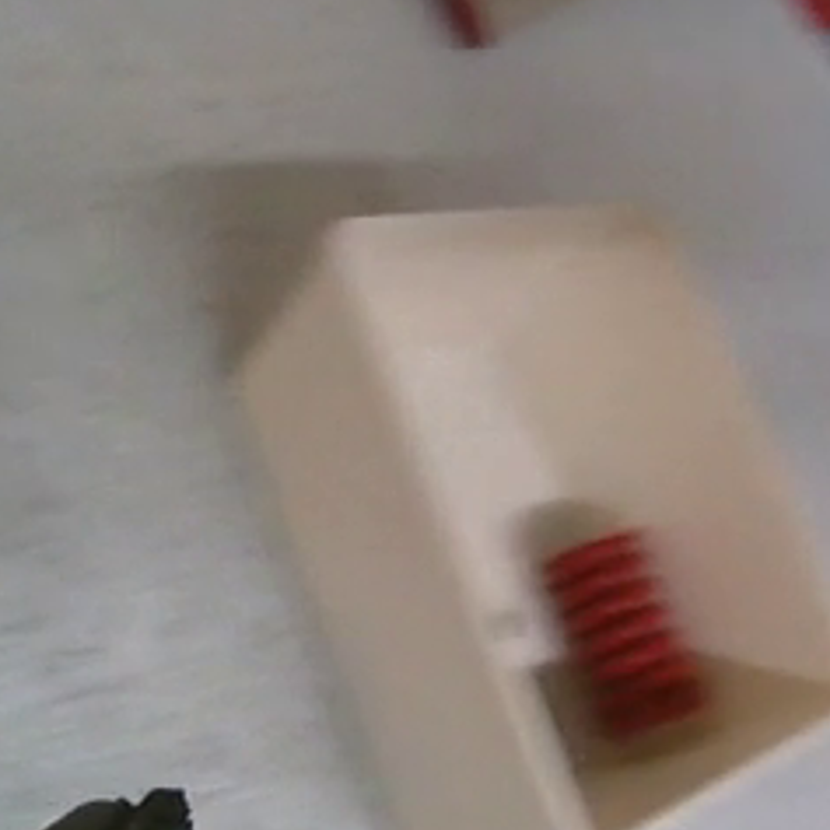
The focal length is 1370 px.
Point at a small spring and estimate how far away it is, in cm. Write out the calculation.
Position in the image: (642, 681)
Endpoints: (589, 543), (659, 727)
Apparent size = sqrt((659 - 589)^2 + (727 - 543)^2) = 197 px
Actual size ≈ 5.1 cm
Depth = focal length * actual size / apparent size = 1370 * 5.1 / 197 = 35.5 cm
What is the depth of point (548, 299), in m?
0.38
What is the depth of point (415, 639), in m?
0.30
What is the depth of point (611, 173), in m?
0.48
